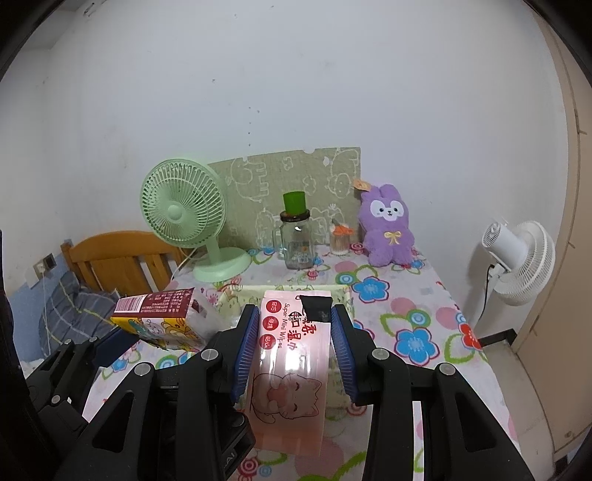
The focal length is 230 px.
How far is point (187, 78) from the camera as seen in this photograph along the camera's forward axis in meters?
0.470

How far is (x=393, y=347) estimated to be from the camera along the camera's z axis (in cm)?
32.1

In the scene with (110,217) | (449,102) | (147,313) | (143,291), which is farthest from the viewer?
(143,291)

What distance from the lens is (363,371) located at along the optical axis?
0.068 meters

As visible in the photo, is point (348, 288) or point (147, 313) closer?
point (147, 313)

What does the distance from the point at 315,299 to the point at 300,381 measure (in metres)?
0.047

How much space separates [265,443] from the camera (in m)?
0.076

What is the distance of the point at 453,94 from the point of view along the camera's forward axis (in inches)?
16.61

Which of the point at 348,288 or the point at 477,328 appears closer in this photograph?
the point at 348,288

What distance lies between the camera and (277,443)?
7.6cm

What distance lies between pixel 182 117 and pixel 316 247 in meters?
0.576

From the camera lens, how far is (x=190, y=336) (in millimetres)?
109

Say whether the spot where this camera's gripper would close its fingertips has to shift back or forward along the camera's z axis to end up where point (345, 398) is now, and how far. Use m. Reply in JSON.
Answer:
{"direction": "forward", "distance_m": 0.100}

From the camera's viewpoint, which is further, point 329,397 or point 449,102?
point 449,102

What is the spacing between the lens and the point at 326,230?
672mm

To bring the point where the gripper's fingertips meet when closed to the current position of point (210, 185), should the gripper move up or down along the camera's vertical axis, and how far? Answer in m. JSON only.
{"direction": "up", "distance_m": 0.176}

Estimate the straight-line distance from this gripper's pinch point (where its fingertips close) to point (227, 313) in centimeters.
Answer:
24.0

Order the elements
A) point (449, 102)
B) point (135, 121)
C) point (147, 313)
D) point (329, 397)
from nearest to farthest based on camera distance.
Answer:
point (147, 313)
point (329, 397)
point (449, 102)
point (135, 121)

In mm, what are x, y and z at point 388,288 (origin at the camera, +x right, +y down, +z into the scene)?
(202, 75, 457)

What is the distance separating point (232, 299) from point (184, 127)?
543 millimetres

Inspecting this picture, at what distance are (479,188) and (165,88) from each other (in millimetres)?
1051

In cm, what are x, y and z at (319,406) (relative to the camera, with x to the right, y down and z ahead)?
(1.2, 7.0, 8.7)

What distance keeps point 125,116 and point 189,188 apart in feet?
1.713

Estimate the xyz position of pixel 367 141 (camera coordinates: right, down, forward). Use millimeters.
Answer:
(199, -302, 540)

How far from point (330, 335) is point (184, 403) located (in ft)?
0.264

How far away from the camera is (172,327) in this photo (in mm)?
104

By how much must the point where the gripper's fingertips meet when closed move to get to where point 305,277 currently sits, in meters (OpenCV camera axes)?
(0.026, 0.021, 0.409)
